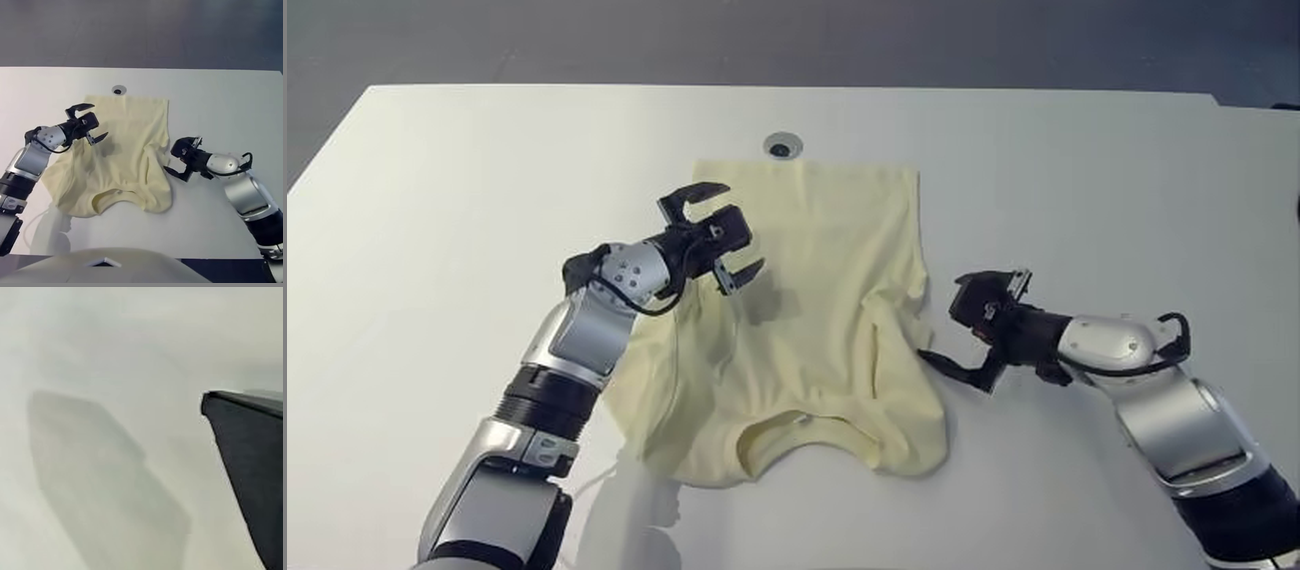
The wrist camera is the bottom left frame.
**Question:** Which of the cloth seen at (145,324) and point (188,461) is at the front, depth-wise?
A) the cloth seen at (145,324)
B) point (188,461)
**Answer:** B) point (188,461)

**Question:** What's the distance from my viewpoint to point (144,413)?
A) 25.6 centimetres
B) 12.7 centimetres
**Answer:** B) 12.7 centimetres

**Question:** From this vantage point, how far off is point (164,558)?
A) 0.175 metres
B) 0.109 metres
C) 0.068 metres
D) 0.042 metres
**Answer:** B) 0.109 metres

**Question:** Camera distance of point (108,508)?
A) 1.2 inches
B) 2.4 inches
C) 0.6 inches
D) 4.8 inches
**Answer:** D) 4.8 inches

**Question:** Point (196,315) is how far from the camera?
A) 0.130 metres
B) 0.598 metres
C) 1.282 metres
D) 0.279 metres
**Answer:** A) 0.130 metres

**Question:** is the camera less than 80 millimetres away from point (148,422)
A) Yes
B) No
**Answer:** B) No

